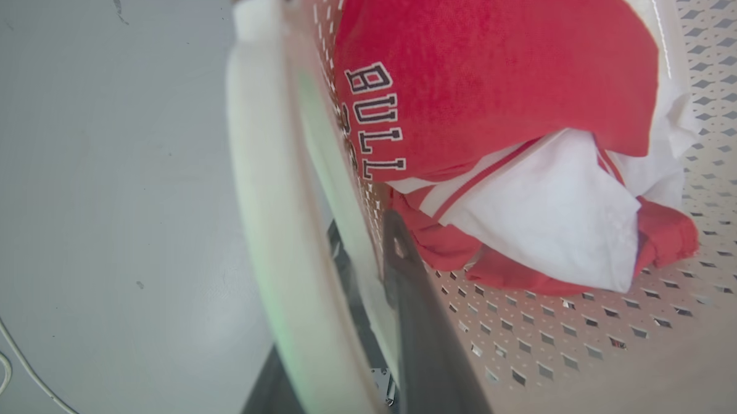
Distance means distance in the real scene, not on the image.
what is distance between pixel <71, 109> and pixel <201, 125>
Reply in plain English.
The distance is about 185 mm.
what is distance of pixel <46, 93> to the camera
Reply in plain English.
Close to 414 mm.
Let me know the depth of pixel <201, 125>. Reply in plain English.
Around 441 mm.
I need to know: is pixel <80, 164> over 200 mm from the camera?
yes
Find the real distance, not the image one, between pixel <90, 218> and pixel <81, 313>. Reply in plain English.
The distance is about 146 mm.
Please tell me the depth of pixel <81, 313> as seen from the camera. Reply in plain English.
Pixel <81, 313> sits about 453 mm away.
Find the depth of pixel <71, 109>. Reply in plain English.
It's 421 mm away.
Judge whether pixel <90, 218> lies more than 360 mm away from the camera.
yes
